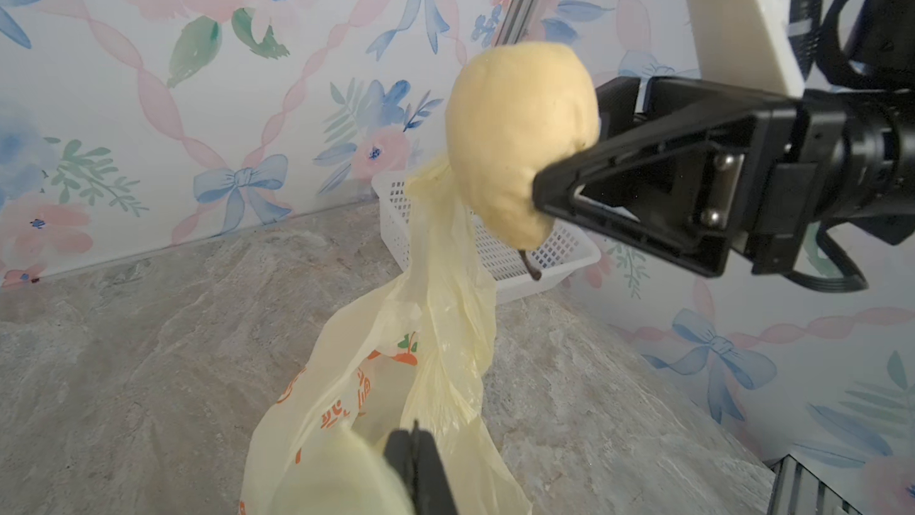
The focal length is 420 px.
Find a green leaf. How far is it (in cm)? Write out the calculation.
Position in the image: (200, 41)
Edge pixels: (179, 83), (210, 19)
Apparent span = √((210 - 179)² + (83 - 19)²) = 71 px
True span ≈ 8.0 cm
Distance from the camera = focal length × true span / apparent span = 420 × 8.0 / 71 = 47.3 cm
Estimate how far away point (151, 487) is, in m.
0.38
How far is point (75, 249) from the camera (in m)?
0.53
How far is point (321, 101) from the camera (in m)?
0.66
